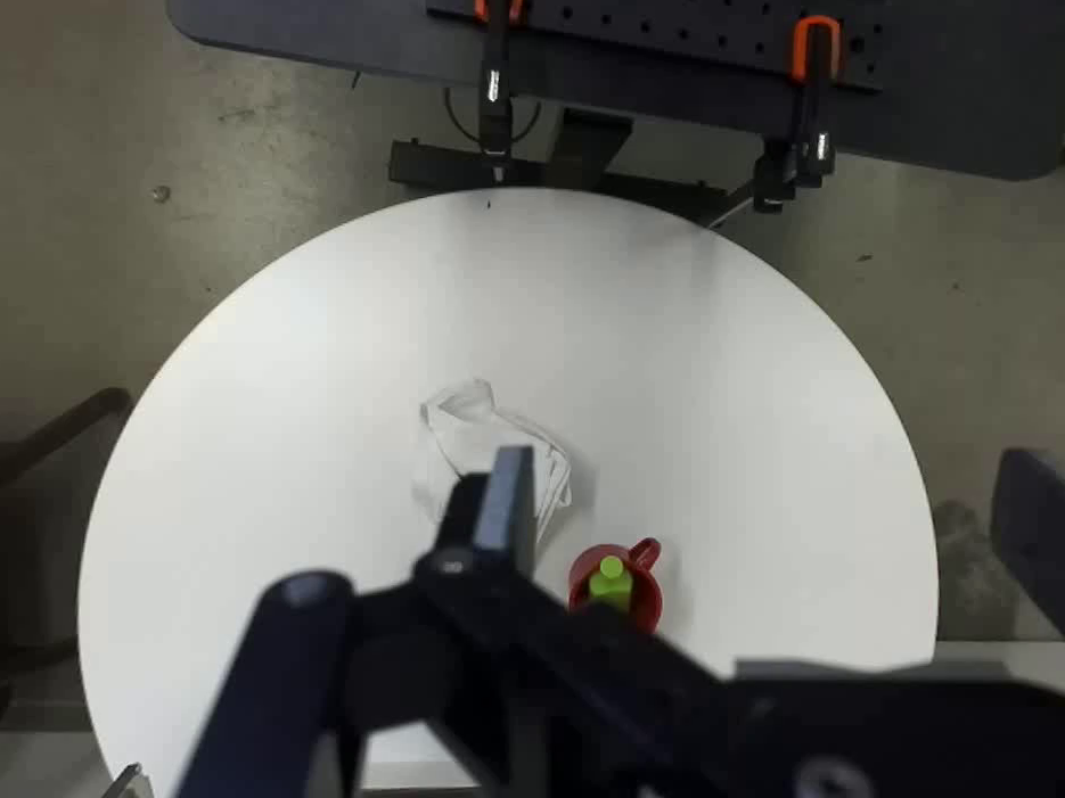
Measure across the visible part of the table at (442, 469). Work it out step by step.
Real span ~ 83.3 cm
Opposite edges: (88, 531), (885, 393)
Span in the image = sqrt((885 - 88)**2 + (531 - 393)**2) = 809 px
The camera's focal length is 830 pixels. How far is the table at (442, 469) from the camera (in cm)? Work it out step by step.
Depth = focal length * real span / span in the image = 830 * 83.3 / 809 = 85.5 cm
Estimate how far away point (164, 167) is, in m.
1.568
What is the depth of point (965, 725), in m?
0.089
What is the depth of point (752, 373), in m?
0.874
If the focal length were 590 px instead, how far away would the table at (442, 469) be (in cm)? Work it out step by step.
Depth = focal length * real span / span in the image = 590 * 83.3 / 809 = 60.8 cm
